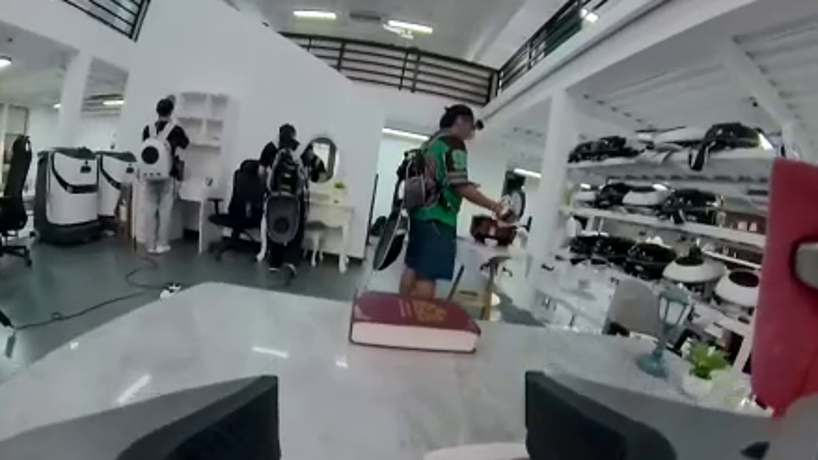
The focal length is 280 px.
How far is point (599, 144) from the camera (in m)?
2.067
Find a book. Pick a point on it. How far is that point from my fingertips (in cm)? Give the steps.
Where the fingertips would meet: pixel (425, 372), depth ~ 11.0 cm
Book: pixel (412, 321), depth ~ 46.6 cm
Ahead = object depth - fingertip depth = 46.6 - 11.0 = 35.6 cm
Right of the fingertips ~ 0.4 cm
Down from the fingertips ~ 7.9 cm
Distance = sqrt(ahead**2 + right**2 + down**2) = sqrt(35.6**2 + 0.4**2 + 7.9**2) = 36.5 cm
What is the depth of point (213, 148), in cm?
303.0
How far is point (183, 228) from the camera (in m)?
3.276
